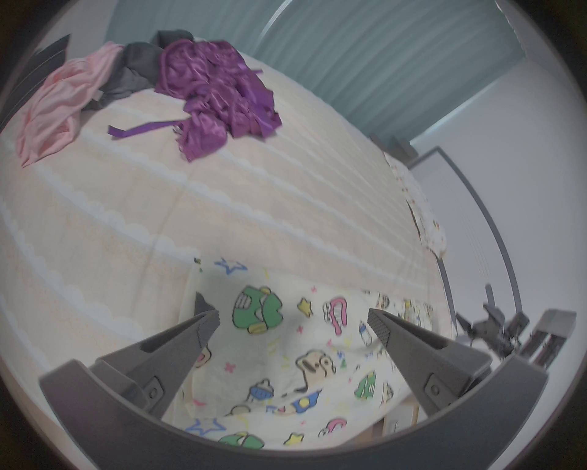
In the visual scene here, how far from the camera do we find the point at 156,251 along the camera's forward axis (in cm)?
11.4

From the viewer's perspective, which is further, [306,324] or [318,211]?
[318,211]

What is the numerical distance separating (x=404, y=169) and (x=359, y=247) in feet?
3.221

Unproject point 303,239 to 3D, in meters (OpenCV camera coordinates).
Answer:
(0.014, 0.006, 0.215)

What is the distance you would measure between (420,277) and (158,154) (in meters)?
0.733

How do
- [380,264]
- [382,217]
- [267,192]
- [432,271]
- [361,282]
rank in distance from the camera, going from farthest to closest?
[432,271]
[382,217]
[380,264]
[361,282]
[267,192]

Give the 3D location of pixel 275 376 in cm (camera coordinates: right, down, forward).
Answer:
(-1.4, 11.6, 10.3)

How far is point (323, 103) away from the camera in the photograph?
798 mm

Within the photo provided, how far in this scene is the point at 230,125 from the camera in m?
0.209

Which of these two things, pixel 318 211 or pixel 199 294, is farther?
pixel 318 211

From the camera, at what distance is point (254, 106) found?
0.224 meters

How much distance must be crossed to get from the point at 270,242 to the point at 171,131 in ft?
0.695

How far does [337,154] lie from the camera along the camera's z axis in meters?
0.436

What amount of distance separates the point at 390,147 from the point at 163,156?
6.222 ft

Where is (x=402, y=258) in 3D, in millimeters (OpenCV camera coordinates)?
(319, 68, 401)

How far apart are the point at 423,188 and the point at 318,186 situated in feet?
4.271

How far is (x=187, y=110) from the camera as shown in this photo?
18.6 centimetres

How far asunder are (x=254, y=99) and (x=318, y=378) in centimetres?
41.9

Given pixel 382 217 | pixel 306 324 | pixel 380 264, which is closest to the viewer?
pixel 306 324

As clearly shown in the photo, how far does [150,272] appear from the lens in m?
0.104

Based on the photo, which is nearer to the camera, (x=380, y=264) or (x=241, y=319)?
(x=241, y=319)

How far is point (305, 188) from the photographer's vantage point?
26.8 centimetres

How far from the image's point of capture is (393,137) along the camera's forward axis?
1.316 meters
